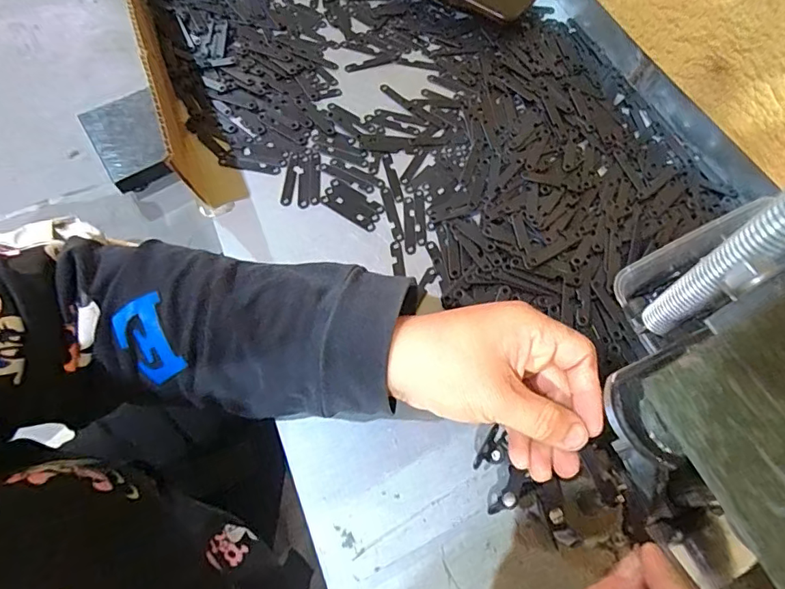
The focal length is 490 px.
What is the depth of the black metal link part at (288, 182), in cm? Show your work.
Edges: (293, 163), (285, 206)
Real span ≈ 3.6 cm
Apparent span = √((293 − 285)² + (206 − 163)²) = 44 px
Distance = focal length × real span / apparent span = 490 × 3.6 / 44 = 40.1 cm
